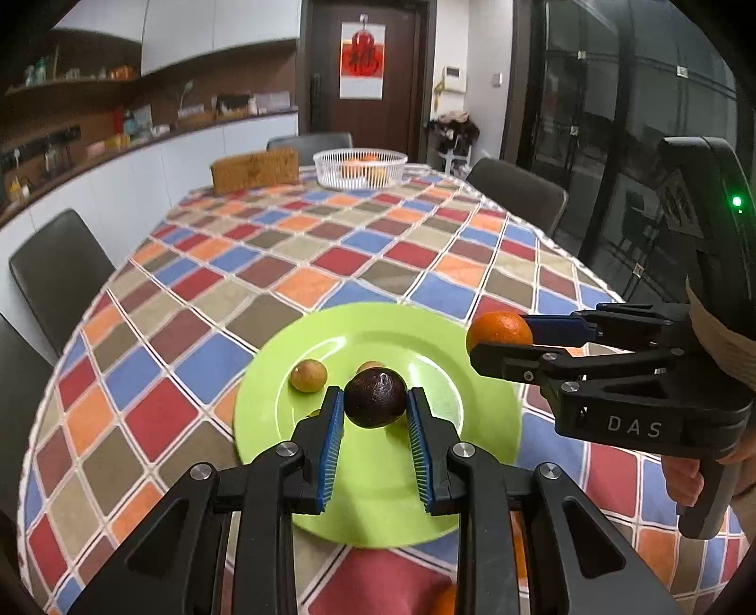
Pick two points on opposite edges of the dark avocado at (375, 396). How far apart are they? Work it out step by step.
Actual span ≈ 2.6 cm
Edges: (375, 367), (375, 427)
Apparent span = 427 − 367 = 60 px
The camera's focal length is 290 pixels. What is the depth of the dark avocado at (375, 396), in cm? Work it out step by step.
Distance = focal length × actual span / apparent span = 290 × 2.6 / 60 = 12.6 cm
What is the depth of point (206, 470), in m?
0.065
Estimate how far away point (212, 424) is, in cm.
20.2
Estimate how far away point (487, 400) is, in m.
0.216
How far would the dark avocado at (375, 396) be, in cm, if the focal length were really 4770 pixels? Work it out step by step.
Distance = focal length × actual span / apparent span = 4770 × 2.6 / 60 = 206.7 cm
